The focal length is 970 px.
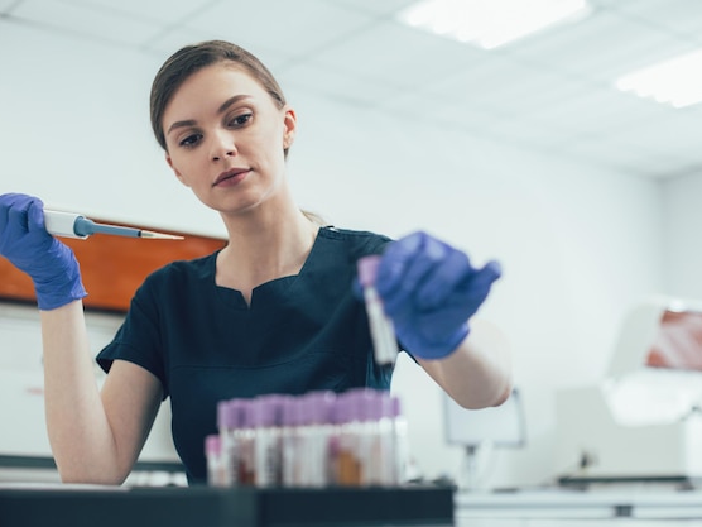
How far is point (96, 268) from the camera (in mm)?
2559

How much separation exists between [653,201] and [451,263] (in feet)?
18.1

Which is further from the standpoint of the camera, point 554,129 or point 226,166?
point 554,129

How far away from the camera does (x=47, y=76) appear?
3812mm

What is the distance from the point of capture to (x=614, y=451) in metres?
4.09

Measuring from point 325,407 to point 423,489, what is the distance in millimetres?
97

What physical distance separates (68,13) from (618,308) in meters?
3.45

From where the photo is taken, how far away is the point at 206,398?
1216mm

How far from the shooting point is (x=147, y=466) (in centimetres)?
257

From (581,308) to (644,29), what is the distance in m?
1.89

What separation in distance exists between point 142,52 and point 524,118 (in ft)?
6.40

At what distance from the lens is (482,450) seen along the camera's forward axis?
4.78m

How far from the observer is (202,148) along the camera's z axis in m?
1.21

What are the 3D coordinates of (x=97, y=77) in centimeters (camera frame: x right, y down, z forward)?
(-103, -75, 395)

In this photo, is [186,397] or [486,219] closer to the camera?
[186,397]

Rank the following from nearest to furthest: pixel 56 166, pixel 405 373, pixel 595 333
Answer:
pixel 56 166
pixel 405 373
pixel 595 333

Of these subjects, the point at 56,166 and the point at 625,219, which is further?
the point at 625,219

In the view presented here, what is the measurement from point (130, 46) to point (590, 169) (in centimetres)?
286

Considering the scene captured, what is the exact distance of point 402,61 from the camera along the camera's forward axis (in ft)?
13.8

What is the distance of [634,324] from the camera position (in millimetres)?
4045

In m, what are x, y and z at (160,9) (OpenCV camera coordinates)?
(-0.72, -0.97, 3.70)

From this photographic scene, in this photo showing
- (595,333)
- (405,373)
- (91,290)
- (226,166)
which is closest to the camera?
(226,166)

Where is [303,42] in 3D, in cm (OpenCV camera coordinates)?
(-20, -91, 400)
